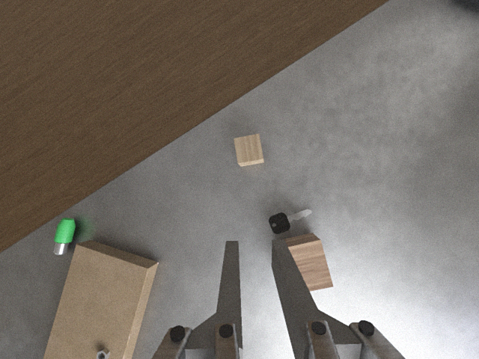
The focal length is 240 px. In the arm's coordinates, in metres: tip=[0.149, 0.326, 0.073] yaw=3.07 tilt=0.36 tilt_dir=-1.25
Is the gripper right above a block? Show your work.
Block: pixel (248, 149)
Where the gripper would land: (261, 228)
Gap right in the picture ≈ -0.009 m
Gap up in the picture ≈ 0.076 m
Picture right, in the arm's axes = (cos(yaw), sin(yaw)) = (cos(3.07), sin(3.07)) = (-0.997, 0.072)
Picture up, in the arm's axes = (-sin(yaw), cos(yaw)) = (-0.072, -0.997)
Move = gap right × picture right + gap up × picture up = -0.009 × (-0.997, 0.072) + 0.076 × (-0.072, -0.997) = (0.004, -0.076) m
Goal = tip + move = (0.149, 0.326) + (0.004, -0.076) = (0.153, 0.250) m
Distance to move = √(0.004² + (-0.076)²) = 0.076 m
Lined up (within 0.02 m)? 0.076 ≥ 0.02, so no
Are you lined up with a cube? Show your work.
Cube: pixel (310, 260)
Where the gripper would land: (261, 228)
Gap right in the picture ≈ 0.041 m
Gap up in the picture ≈ -0.020 m
Picture right, in the arm's axes = (cos(yaw), sin(yaw)) = (cos(3.07), sin(3.07)) = (-0.997, 0.072)
Picture up, in the arm's axes = (-sin(yaw), cos(yaw)) = (-0.072, -0.997)
Move = gap right × picture right + gap up × picture up = 0.041 × (-0.997, 0.072) + (-0.020) × (-0.072, -0.997) = (-0.039, 0.023) m
Goal = tip + move = (0.149, 0.326) + (-0.039, 0.023) = (0.110, 0.349) m
Distance to move = √((-0.039)² + 0.023²) = 0.045 m
Lined up (within 0.02 m)? 0.045 ≥ 0.02, so no
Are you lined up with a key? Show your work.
Key: pixel (285, 221)
Where the gripper would land: (261, 228)
Gap right in the picture ≈ 0.024 m
Gap up in the picture ≈ 0.008 m
Picture right, in the arm's axes = (cos(yaw), sin(yaw)) = (cos(3.07), sin(3.07)) = (-0.997, 0.072)
Picture up, in the arm's axes = (-sin(yaw), cos(yaw)) = (-0.072, -0.997)
Move = gap right × picture right + gap up × picture up = 0.024 × (-0.997, 0.072) + 0.008 × (-0.072, -0.997) = (-0.025, -0.006) m
Goal = tip + move = (0.149, 0.326) + (-0.025, -0.006) = (0.124, 0.320) m
Distance to move = √((-0.025)² + (-0.006)²) = 0.026 m
Lined up (within 0.02 m)? 0.026 ≥ 0.02, so no
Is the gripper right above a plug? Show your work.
Plug: pixel (63, 235)
Where the gripper would land: (261, 228)
Gap right in the picture ≈ -0.204 m
Gap up in the picture ≈ -0.004 m
Picture right, in the arm's axes = (cos(yaw), sin(yaw)) = (cos(3.07), sin(3.07)) = (-0.997, 0.072)
Picture up, in the arm's axes = (-sin(yaw), cos(yaw)) = (-0.072, -0.997)
Move = gap right × picture right + gap up × picture up = -0.204 × (-0.997, 0.072) + (-0.004) × (-0.072, -0.997) = (0.204, -0.011) m
Goal = tip + move = (0.149, 0.326) + (0.204, -0.011) = (0.353, 0.315) m
Distance to move = √(0.204² + (-0.011)²) = 0.204 m
Lined up (within 0.02 m)? 0.204 ≥ 0.02, so no
